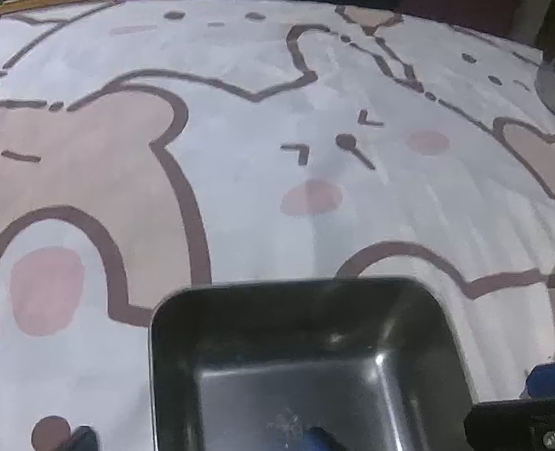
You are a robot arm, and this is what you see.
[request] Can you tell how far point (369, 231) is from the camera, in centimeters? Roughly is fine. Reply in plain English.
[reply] Point (369, 231) is at a depth of 31 centimeters.
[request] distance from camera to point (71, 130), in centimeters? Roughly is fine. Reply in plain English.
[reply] From the viewpoint of this photo, point (71, 130) is 35 centimeters away.
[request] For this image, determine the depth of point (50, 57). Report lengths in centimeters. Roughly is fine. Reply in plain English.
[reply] Relative to the camera, point (50, 57) sits at a depth of 42 centimeters.
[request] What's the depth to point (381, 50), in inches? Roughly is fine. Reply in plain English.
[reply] The distance from the camera to point (381, 50) is 20 inches.
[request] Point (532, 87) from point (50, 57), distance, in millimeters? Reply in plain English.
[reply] The actual distance between point (532, 87) and point (50, 57) is close to 557 millimeters.
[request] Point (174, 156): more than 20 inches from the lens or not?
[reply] nope
